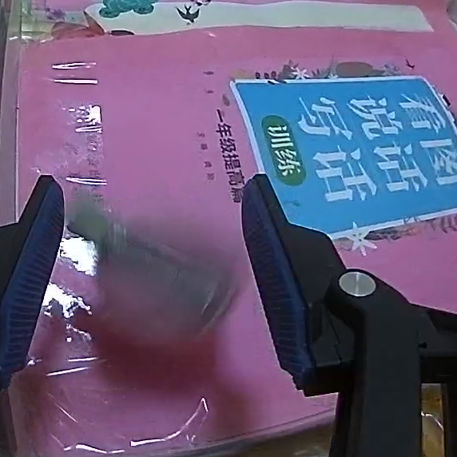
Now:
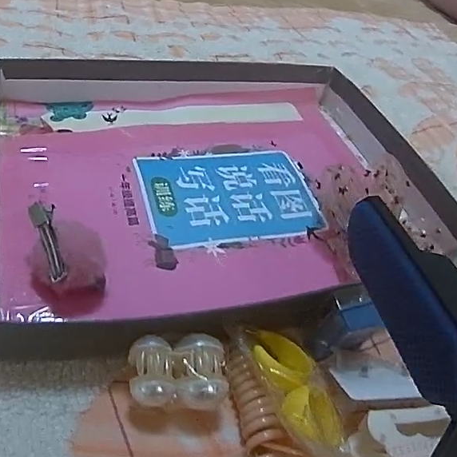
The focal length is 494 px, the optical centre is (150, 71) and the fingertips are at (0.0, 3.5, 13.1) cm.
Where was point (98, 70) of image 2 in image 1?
out of view
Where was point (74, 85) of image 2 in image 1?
out of view
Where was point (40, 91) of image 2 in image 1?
out of view
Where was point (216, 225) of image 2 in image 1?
[360, 200]
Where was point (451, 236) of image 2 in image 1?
out of view
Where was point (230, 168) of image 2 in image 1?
[366, 101]
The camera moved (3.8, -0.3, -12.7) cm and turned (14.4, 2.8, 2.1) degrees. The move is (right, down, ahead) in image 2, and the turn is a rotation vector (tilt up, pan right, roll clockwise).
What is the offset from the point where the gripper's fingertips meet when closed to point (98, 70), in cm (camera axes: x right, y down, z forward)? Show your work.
Same point in image 1: out of view, so can't triangulate
Depth by eye ≈ 38.9 cm
Right of the camera = (x - centre x) * depth / focal length = (98 - 150) * 38.9 / 494 = -4.1 cm
Down from the camera = (y - centre y) * depth / focal length = (70 - 71) * 38.9 / 494 = -0.1 cm
Offset = (right, down, depth) - fingertips = (-4.1, -0.1, 38.9) - (0.0, 3.5, 13.1) = (-4.1, -3.6, 25.8) cm
Would the fingertips close on that exact spot? no
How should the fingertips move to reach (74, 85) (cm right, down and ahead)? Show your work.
Same point in image 1: out of view, so can't triangulate
Depth by eye ≈ 38.7 cm
Right of the camera = (x - centre x) * depth / focal length = (74 - 150) * 38.7 / 494 = -6.0 cm
Down from the camera = (y - centre y) * depth / focal length = (85 - 71) * 38.7 / 494 = 1.1 cm
Offset = (right, down, depth) - fingertips = (-6.0, 1.1, 38.7) - (0.0, 3.5, 13.1) = (-6.0, -2.4, 25.6) cm
Would the fingertips close on that exact spot? no
